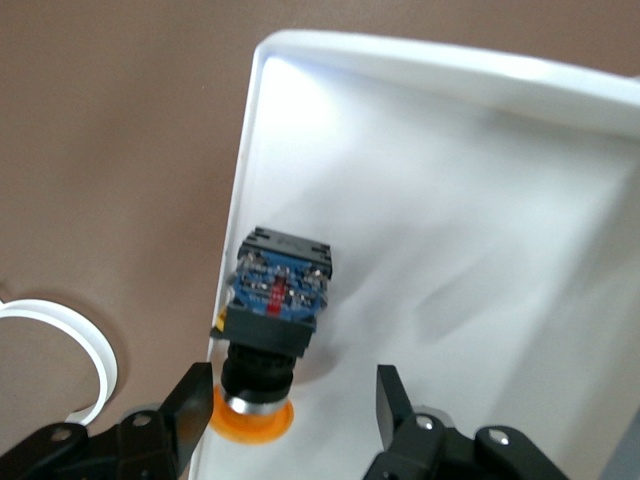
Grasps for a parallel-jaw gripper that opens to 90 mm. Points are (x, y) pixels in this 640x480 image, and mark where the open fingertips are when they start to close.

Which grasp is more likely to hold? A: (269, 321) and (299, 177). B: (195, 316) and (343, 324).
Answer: B

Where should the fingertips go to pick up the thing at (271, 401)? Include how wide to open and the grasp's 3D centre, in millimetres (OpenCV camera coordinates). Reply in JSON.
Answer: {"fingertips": [[200, 306], [326, 336]], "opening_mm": 62, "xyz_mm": [-28, 39, 186]}

